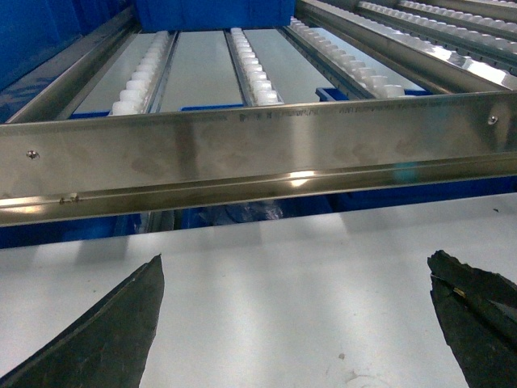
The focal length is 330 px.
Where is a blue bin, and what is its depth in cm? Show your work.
Pixel: (170, 15)
Endpoints: (138, 15), (292, 15)
Size in the image = 292 - 138 = 154 px
True size ≈ 32.2 cm
Depth = focal length · true size / size in the image = 330 · 32.2 / 154 = 69.0 cm
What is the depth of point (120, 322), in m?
0.080
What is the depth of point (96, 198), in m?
0.303
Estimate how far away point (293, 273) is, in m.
0.359
